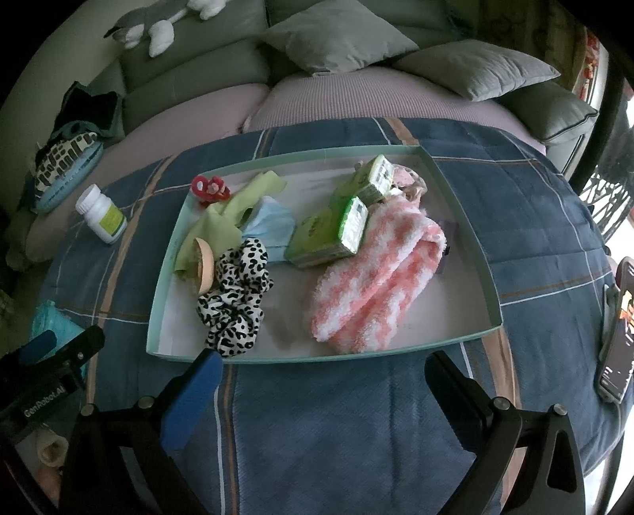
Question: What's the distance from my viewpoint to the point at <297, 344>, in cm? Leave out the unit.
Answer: 18.0

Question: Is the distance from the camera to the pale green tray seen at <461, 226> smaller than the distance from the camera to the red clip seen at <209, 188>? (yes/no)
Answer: yes

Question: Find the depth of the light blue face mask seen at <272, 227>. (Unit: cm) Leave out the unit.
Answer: 21.0

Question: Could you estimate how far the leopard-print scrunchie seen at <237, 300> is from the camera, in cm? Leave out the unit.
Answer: 18.6

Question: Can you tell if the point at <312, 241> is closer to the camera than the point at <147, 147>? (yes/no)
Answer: yes

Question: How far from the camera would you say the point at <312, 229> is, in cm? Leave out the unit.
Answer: 18.6

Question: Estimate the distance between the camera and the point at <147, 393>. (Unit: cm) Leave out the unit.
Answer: 16.6

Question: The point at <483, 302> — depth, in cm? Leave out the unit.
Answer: 16.6

